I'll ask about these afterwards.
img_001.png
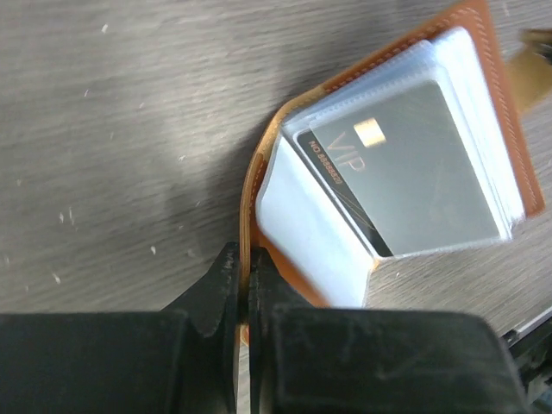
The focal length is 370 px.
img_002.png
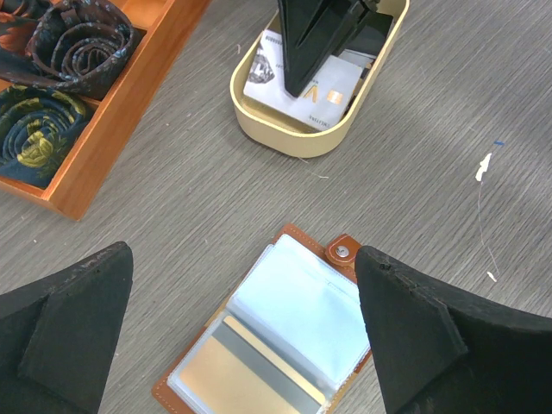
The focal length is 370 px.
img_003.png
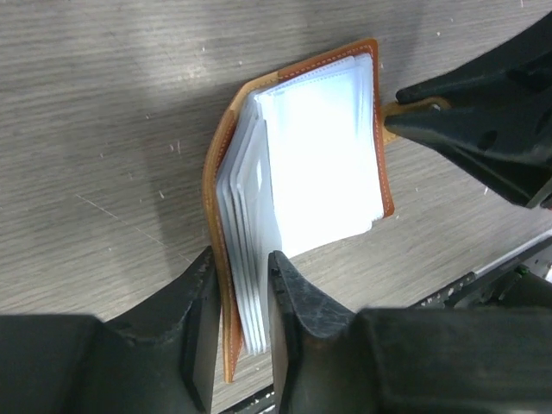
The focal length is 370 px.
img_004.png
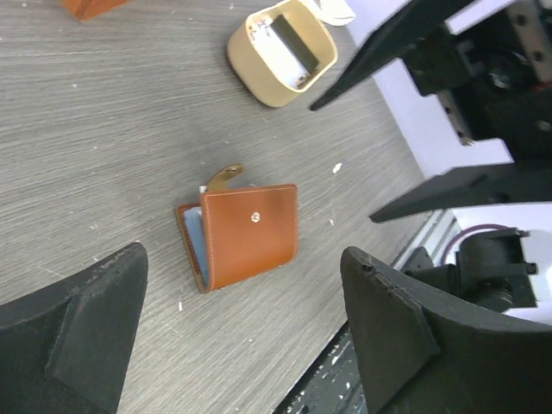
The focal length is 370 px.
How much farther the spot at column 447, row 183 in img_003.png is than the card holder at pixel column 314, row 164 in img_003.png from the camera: 10 cm.
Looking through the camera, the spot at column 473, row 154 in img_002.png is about 32 cm away.
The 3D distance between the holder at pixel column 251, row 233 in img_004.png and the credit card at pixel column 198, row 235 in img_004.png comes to 4 cm.
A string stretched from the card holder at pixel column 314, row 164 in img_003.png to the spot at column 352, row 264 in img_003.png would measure 10 cm.
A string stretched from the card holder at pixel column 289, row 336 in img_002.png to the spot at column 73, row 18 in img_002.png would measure 32 cm.
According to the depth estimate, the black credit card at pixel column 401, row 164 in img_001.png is 15 cm from the camera.
